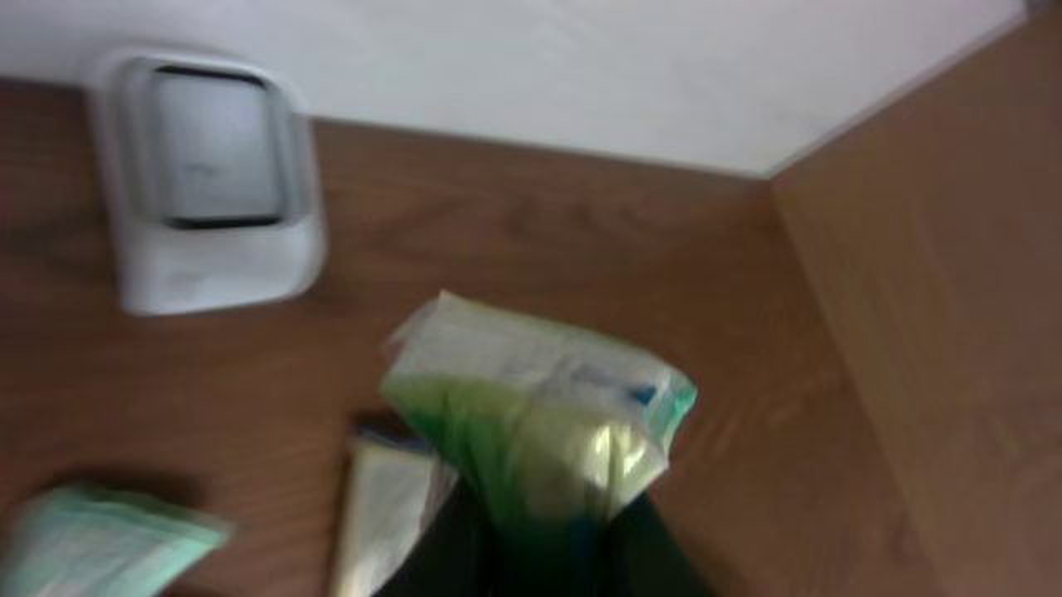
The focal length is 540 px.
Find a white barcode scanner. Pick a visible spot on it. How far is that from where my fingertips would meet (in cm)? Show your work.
Where the fingertips would meet: at (529, 489), depth: about 9.5 cm
White barcode scanner: at (204, 143), depth: about 27.3 cm
Forward = object depth - fingertip depth = 27.3 - 9.5 = 17.8 cm
Right of the fingertips: about -16.8 cm
Down from the fingertips: about -11.3 cm
Distance = sqrt(forward^2 + right^2 + down^2) = sqrt(17.8^2 + (-16.8)^2 + (-11.3)^2) = 27.0 cm
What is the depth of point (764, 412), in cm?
62.9
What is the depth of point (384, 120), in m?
0.435
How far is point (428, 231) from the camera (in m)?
0.437
